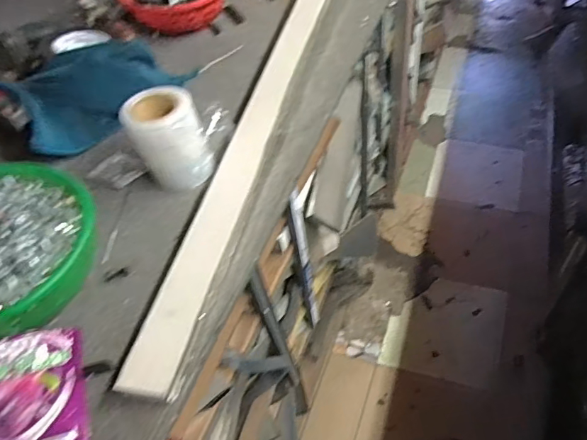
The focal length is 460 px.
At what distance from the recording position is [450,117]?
2146 mm

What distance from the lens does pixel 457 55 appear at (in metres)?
2.474

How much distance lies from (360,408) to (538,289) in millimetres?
723

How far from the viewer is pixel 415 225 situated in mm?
1794

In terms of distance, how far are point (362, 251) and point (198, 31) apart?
1.947 ft

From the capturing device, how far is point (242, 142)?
657 millimetres

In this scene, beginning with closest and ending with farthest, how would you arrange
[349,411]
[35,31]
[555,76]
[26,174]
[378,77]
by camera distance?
[26,174] < [35,31] < [378,77] < [349,411] < [555,76]

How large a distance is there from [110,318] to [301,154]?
33.3 cm

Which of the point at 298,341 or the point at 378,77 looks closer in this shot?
the point at 298,341

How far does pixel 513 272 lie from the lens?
4.908 feet

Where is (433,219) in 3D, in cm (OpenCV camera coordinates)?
(58.2, 0.0, 181.5)

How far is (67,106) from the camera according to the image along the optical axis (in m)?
0.708

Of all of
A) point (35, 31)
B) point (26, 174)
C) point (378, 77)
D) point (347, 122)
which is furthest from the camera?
point (378, 77)

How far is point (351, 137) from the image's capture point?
103.2cm

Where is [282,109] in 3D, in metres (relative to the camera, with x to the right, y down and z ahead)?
(-0.010, -0.159, 0.706)

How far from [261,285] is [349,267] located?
2.668 feet

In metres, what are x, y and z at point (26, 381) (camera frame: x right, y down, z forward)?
(-0.243, 0.153, 0.451)

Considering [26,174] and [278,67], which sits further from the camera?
[278,67]

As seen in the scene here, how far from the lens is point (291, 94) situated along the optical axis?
73.2 cm

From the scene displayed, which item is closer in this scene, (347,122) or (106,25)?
(106,25)

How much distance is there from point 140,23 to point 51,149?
12.84 inches

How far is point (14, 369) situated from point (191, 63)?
57.8 cm

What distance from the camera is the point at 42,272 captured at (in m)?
0.486
